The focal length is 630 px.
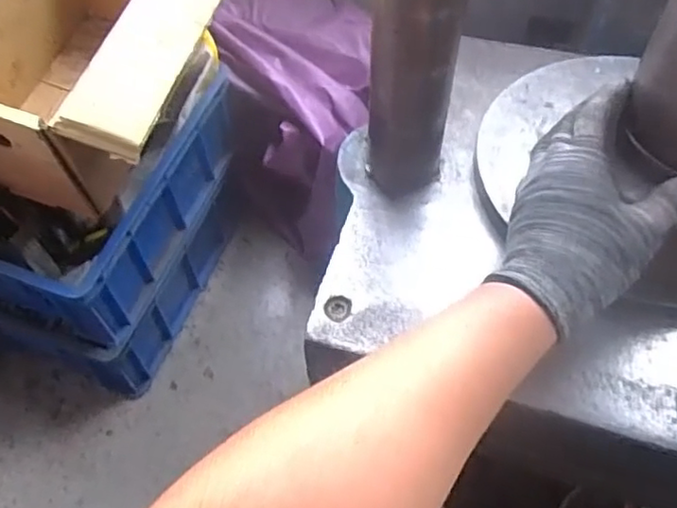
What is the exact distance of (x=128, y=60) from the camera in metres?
0.603

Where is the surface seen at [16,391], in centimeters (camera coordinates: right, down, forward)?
(-48.5, 20.5, 93.5)

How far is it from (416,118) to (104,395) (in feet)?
2.085

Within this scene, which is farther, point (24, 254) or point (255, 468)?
point (24, 254)

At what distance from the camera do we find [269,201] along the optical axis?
1.056 metres

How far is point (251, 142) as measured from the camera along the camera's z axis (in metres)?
1.028

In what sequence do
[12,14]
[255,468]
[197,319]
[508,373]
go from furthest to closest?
[197,319] > [12,14] > [508,373] > [255,468]

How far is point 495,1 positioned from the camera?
3.443 feet

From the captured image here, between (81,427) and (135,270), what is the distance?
25.8 centimetres

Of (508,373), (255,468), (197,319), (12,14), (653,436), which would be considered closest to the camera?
(255,468)

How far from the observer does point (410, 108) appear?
1.569ft

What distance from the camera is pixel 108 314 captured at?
763 mm

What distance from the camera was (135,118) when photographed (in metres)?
0.590

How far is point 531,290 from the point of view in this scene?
398mm

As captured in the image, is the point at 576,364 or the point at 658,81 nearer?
the point at 658,81

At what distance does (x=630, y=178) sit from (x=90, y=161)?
1.725 feet

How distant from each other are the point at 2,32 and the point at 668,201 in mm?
728

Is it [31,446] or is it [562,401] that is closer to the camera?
[562,401]

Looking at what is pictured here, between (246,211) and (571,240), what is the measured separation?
28.25 inches

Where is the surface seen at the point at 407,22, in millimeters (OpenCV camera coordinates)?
(45, -156, 417)

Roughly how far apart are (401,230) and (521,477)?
0.386 m

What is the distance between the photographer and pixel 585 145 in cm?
42.3

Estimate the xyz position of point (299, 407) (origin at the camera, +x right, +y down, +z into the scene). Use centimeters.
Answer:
(-2.2, 8.2, 34.7)
